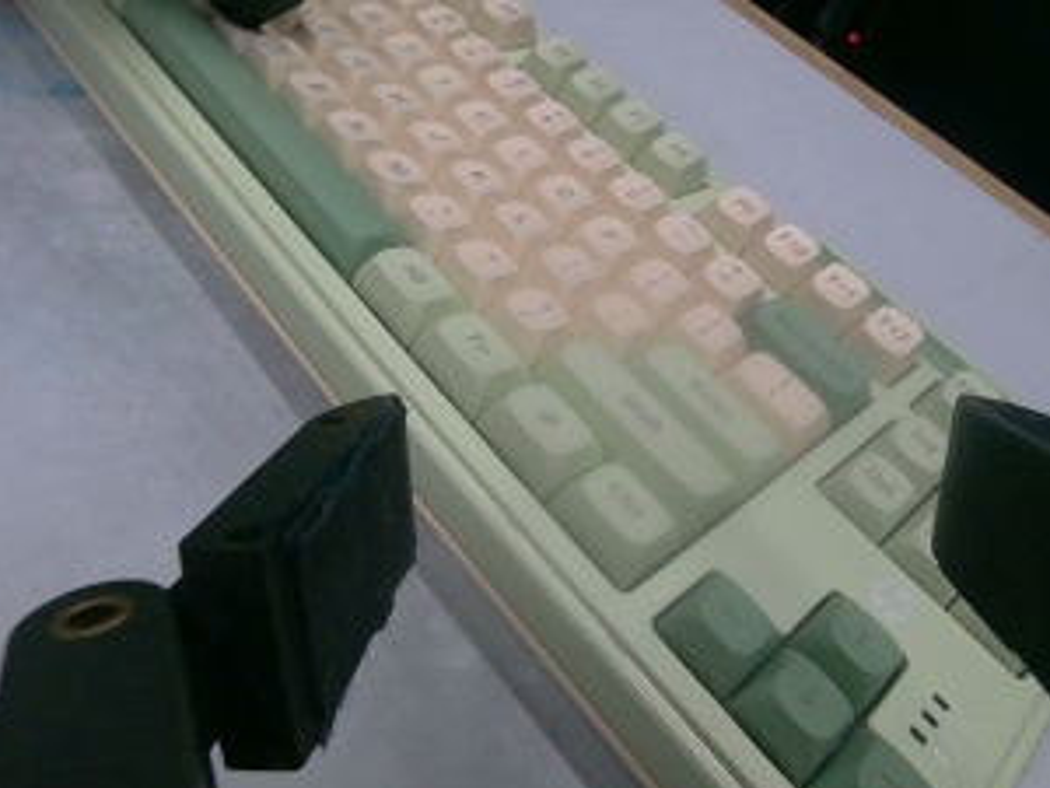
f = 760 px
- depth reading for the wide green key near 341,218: 174 millimetres
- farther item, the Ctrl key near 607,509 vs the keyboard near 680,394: the keyboard
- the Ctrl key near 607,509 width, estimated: 22 millimetres
